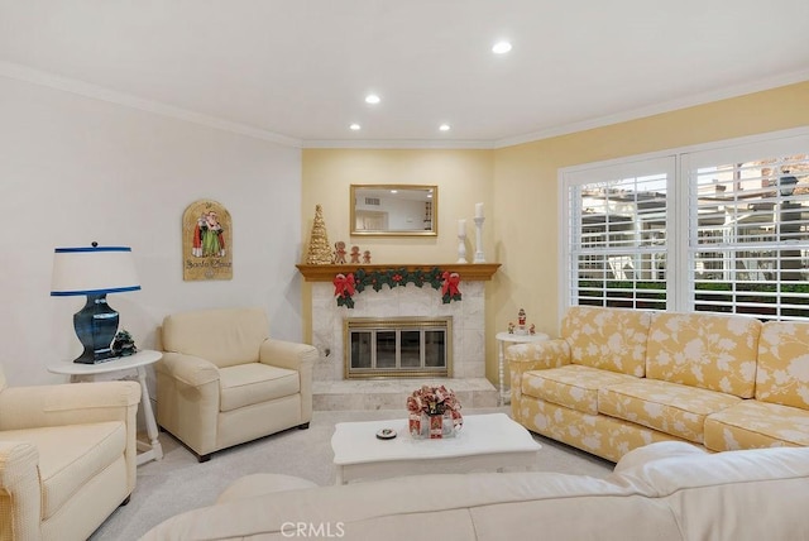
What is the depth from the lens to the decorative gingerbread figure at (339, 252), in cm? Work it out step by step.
Edges: (339, 241), (339, 264)
True size across the view: about 24.2 cm
Size in pixels = 264 - 241 = 23 px
Focal length: about 440 px
Distance from the camera = focal length * true size / size in pixels = 440 * 24.2 / 23 = 463.0 cm
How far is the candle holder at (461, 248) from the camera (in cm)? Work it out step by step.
Edges: (461, 234), (462, 263)
True size across the view: about 30.3 cm
Size in pixels = sqrt((462 - 461)^2 + (263 - 234)^2) = 29 px
Distance from the camera = focal length * true size / size in pixels = 440 * 30.3 / 29 = 459.7 cm
